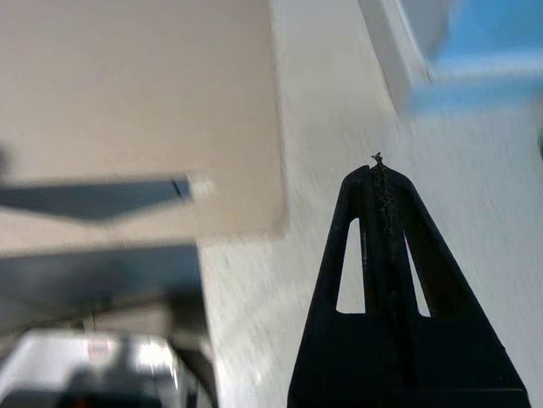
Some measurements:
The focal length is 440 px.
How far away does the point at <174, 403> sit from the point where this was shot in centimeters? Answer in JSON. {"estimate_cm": 89.4}
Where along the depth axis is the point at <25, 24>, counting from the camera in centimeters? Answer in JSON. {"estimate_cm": 38.2}
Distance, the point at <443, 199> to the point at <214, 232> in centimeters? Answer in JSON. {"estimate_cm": 17.5}
